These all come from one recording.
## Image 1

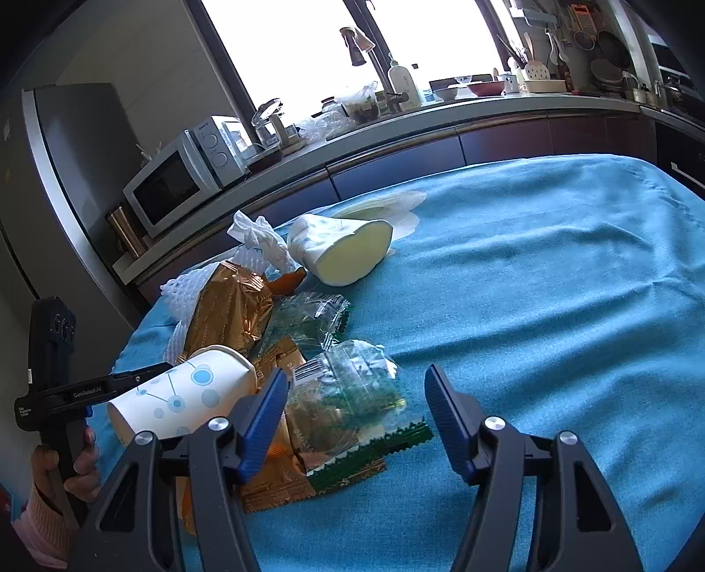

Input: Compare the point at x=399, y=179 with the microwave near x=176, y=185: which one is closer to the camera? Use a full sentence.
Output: The point at x=399, y=179 and the microwave near x=176, y=185 differ in depth, and the closer of them is the point at x=399, y=179.
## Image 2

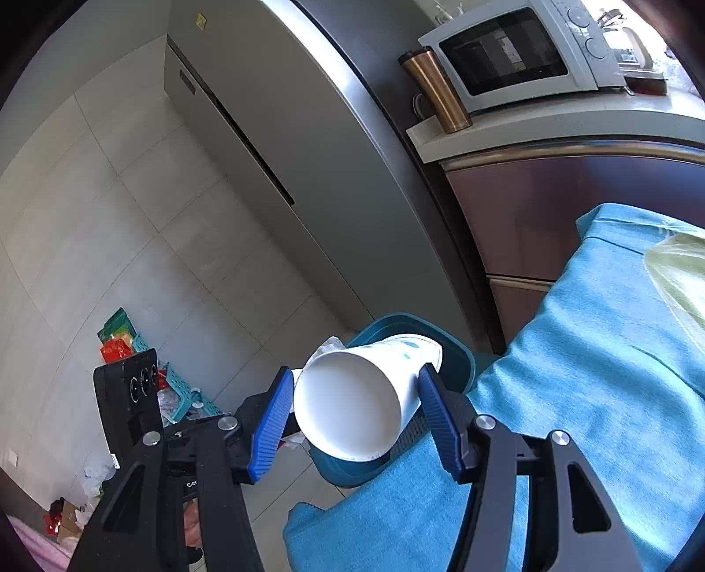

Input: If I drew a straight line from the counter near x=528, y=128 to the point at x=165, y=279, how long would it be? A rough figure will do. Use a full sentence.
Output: The Euclidean distance from the counter near x=528, y=128 to the point at x=165, y=279 measures 141 centimetres.
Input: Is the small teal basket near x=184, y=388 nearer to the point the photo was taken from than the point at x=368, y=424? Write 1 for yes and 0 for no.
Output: 0
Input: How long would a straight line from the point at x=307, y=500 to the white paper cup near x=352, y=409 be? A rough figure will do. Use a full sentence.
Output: Measured in 3D, the distance from the point at x=307, y=500 to the white paper cup near x=352, y=409 is 119 centimetres.
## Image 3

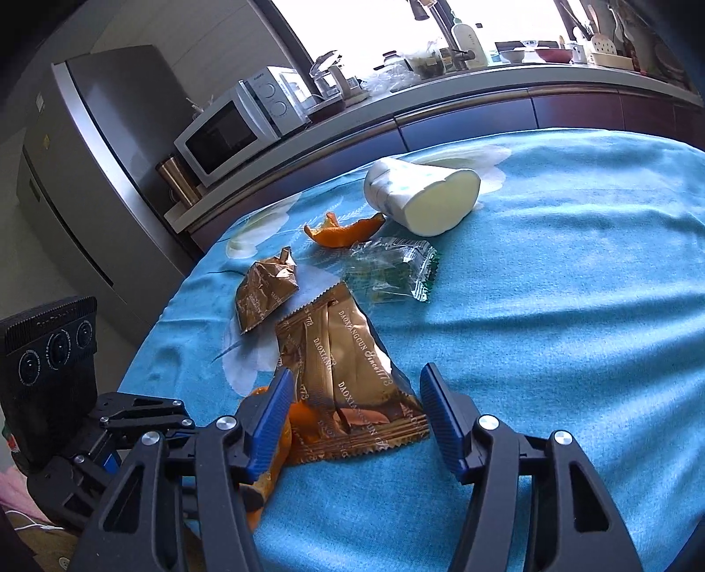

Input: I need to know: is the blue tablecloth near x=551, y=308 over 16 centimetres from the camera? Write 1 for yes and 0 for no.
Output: 0
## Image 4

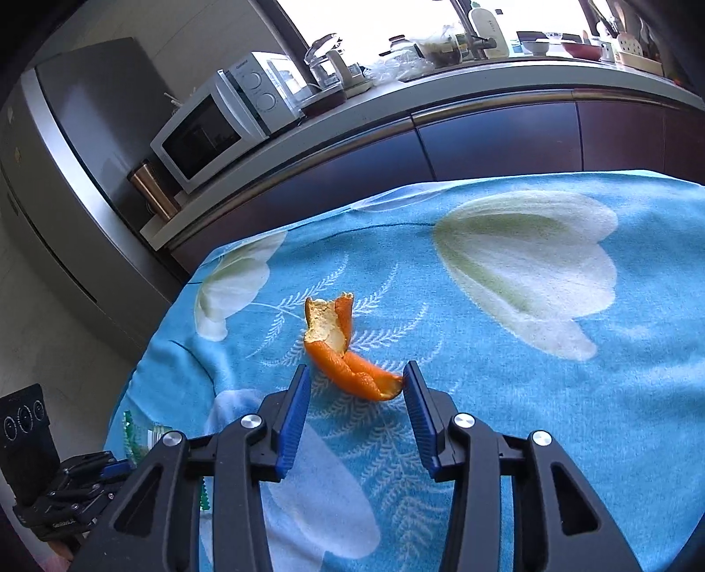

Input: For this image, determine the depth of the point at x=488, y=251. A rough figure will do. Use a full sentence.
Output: The point at x=488, y=251 sits 15 centimetres from the camera.
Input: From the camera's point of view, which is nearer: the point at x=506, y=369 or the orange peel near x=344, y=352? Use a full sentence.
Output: Comparing the point at x=506, y=369 with the orange peel near x=344, y=352, the nearer to the camera is the point at x=506, y=369.
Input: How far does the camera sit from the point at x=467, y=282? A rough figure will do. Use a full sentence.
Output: Measured from the camera, the point at x=467, y=282 is 15 centimetres away.
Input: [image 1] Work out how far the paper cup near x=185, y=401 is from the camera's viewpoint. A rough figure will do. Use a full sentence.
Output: The estimated depth of the paper cup near x=185, y=401 from the camera is 11 centimetres.
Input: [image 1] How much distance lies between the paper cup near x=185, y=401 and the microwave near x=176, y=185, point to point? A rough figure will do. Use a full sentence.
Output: The real-world distance between the paper cup near x=185, y=401 and the microwave near x=176, y=185 is approximately 89 centimetres.
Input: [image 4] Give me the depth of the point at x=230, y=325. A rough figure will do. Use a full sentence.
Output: From the lens, the point at x=230, y=325 is about 24 centimetres away.
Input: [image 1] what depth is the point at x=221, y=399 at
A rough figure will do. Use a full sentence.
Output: The estimated depth of the point at x=221, y=399 from the camera is 12 centimetres.
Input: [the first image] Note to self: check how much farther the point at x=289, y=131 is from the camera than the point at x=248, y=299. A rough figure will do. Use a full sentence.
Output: Behind the point at x=248, y=299, at a greater camera distance, sits the point at x=289, y=131, by 66 centimetres.
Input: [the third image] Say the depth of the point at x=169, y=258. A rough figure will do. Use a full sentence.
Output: In camera coordinates, the point at x=169, y=258 has a depth of 72 centimetres.
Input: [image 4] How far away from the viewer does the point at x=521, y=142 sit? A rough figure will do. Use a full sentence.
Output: From the lens, the point at x=521, y=142 is about 35 centimetres away.
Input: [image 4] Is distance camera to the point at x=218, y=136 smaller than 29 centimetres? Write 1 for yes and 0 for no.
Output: 0
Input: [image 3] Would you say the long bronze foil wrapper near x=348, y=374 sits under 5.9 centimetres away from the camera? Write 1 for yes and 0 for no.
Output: 0
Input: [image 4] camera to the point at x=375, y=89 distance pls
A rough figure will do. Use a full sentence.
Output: By my estimate, the point at x=375, y=89 is 54 centimetres from the camera.
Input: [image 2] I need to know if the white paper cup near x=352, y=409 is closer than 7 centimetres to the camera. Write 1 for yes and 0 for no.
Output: 0
